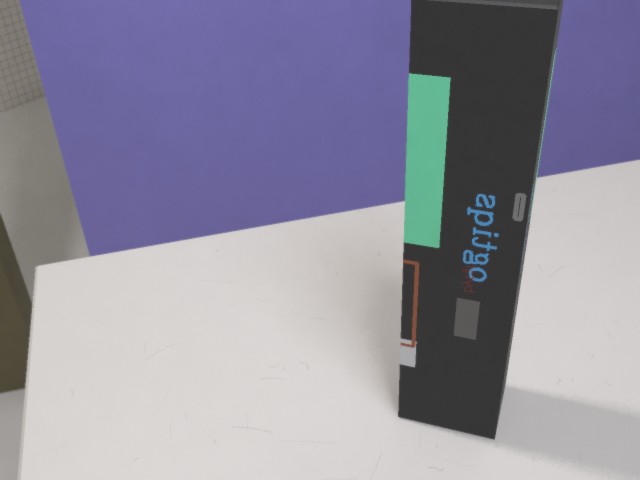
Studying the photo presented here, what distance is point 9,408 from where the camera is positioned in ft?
4.857

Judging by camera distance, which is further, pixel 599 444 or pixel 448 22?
pixel 599 444

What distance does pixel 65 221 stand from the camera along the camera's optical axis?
200.7cm

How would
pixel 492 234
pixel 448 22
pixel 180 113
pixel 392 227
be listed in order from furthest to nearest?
pixel 180 113 > pixel 392 227 > pixel 492 234 > pixel 448 22

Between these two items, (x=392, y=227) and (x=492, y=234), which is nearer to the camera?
(x=492, y=234)

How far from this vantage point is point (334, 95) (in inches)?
29.62

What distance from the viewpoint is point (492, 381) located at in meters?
0.307

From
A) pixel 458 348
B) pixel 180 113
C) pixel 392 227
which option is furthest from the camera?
pixel 180 113

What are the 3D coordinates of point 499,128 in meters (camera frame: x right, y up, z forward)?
(0.058, 0.036, 0.243)

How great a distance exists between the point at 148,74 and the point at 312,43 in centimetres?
15.6

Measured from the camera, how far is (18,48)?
2.511 metres

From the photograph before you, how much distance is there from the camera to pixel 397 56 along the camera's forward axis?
2.445 feet

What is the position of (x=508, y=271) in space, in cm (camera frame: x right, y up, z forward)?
(6.8, -1.1, 27.3)

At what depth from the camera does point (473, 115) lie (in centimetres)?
24.3

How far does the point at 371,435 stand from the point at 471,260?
10.2 cm

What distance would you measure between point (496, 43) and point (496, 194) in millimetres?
53

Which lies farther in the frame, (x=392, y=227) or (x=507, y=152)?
(x=392, y=227)

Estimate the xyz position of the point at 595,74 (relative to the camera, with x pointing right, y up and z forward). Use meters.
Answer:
(0.298, 0.179, 0.816)

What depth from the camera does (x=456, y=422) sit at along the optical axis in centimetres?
32.8

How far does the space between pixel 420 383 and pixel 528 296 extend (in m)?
0.111

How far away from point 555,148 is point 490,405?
0.605 meters

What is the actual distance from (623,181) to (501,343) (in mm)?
247

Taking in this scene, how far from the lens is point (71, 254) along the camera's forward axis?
1886 mm
